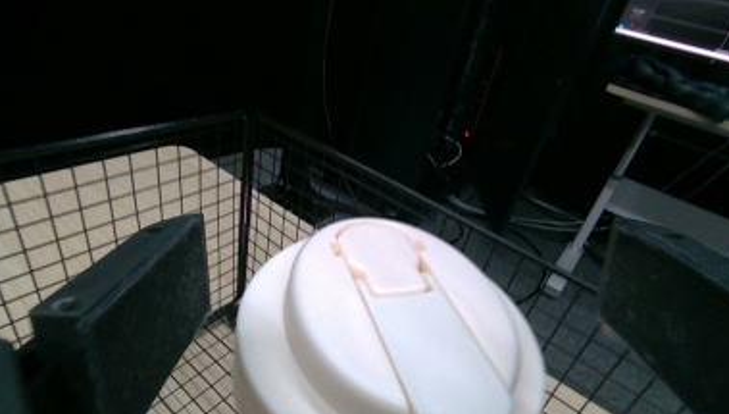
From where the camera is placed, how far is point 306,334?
100 mm

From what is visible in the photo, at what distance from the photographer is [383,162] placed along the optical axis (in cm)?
162.4

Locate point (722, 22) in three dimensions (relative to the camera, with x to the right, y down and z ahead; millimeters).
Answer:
(1093, -565, 1268)

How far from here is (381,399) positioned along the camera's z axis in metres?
0.088

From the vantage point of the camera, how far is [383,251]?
0.417ft

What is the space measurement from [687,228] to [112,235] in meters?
1.793

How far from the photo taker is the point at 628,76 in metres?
1.140

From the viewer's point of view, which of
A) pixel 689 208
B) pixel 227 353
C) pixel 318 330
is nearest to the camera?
pixel 318 330

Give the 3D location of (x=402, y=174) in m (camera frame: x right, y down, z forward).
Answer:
(0.147, -0.126, 1.606)

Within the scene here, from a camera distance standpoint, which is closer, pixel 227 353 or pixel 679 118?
pixel 227 353

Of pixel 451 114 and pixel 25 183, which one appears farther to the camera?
pixel 451 114

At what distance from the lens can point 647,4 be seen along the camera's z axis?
52.55 inches

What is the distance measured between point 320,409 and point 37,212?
413mm

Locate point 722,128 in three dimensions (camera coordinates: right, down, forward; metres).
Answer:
(0.896, -0.198, 1.044)

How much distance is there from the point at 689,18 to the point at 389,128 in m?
1.008

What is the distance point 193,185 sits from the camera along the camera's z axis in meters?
0.467

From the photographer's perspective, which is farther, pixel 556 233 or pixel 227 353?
pixel 556 233

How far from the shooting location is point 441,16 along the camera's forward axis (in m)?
1.311

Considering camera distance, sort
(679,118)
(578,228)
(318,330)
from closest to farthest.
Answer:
1. (318,330)
2. (679,118)
3. (578,228)

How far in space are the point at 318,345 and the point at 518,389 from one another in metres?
0.050

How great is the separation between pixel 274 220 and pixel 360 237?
1.067 ft

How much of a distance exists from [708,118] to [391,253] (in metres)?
1.283

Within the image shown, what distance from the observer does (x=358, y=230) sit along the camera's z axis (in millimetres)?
134
